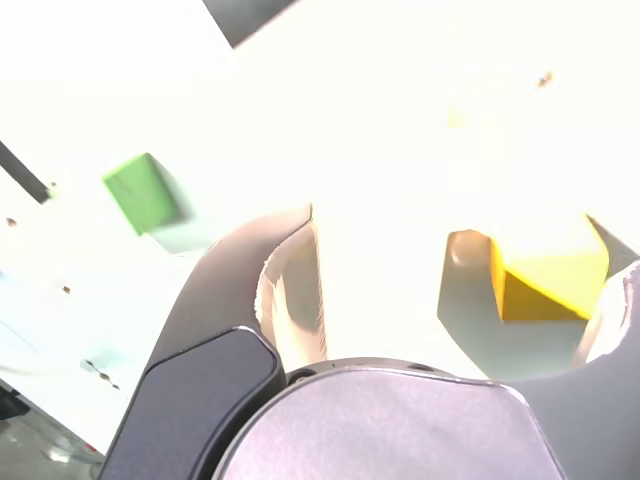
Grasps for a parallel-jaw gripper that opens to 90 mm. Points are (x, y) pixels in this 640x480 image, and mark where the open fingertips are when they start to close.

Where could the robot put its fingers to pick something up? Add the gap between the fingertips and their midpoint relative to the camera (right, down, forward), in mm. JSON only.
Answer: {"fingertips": [[119, 132], [182, 231]], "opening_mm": 66, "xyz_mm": [-96, -32, 228]}

